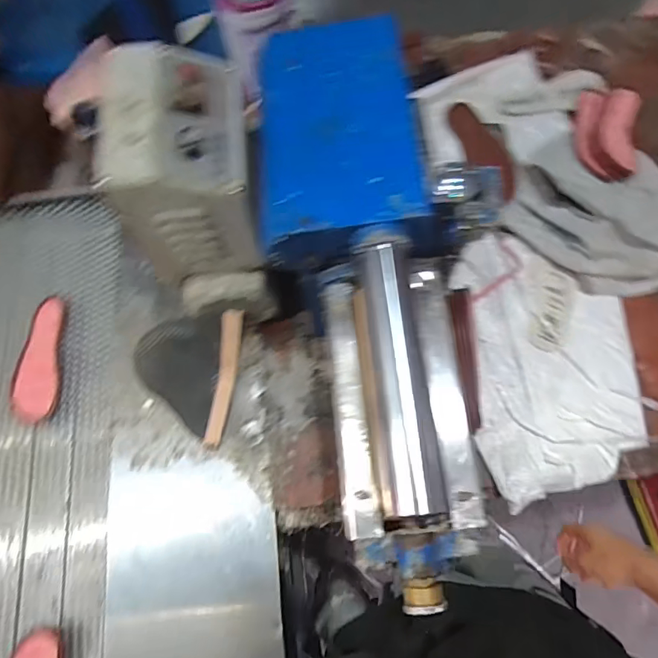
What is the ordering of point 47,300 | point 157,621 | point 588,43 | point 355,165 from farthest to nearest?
point 588,43, point 47,300, point 157,621, point 355,165

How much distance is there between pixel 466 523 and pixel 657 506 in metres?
1.18

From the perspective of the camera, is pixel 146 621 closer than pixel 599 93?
Yes

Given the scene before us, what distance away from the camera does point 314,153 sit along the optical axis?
49.8 cm

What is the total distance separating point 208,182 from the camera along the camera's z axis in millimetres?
490

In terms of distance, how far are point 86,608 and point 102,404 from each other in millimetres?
303

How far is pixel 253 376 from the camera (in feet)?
2.52

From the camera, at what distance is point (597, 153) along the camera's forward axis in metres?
0.86

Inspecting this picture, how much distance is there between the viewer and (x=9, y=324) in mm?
855

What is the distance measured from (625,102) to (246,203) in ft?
2.72

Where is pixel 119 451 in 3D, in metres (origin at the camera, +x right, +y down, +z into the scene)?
(-0.325, 0.191, 0.720)

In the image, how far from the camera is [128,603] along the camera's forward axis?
661 mm

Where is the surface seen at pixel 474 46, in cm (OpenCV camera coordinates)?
(30.9, -59.8, 98.3)

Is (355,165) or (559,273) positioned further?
(559,273)

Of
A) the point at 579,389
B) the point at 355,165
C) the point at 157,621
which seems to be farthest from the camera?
the point at 579,389

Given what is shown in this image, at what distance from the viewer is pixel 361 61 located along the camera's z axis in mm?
514

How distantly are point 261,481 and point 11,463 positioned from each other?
41.7 centimetres

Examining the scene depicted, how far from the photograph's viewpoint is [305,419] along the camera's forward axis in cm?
72.9

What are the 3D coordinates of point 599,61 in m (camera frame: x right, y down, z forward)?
(0.574, -0.566, 0.984)

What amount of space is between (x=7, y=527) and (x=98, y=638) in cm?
22.8

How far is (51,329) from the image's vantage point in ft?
2.73

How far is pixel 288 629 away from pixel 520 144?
922 millimetres

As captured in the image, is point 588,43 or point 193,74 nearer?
point 193,74
